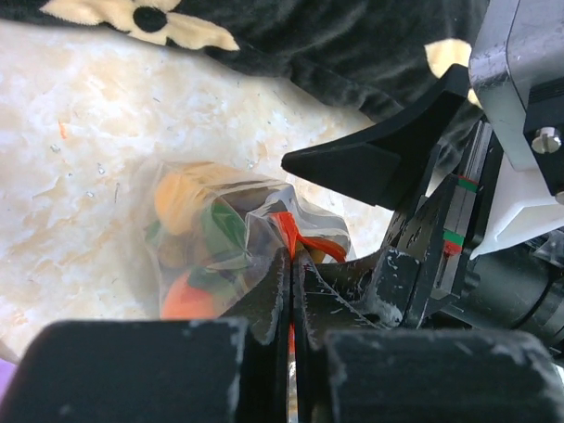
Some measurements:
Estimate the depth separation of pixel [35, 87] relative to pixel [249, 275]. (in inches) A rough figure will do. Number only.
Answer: 5
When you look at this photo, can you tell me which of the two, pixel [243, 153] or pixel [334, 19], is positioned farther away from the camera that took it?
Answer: pixel [243, 153]
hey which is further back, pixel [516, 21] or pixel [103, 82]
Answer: pixel [103, 82]
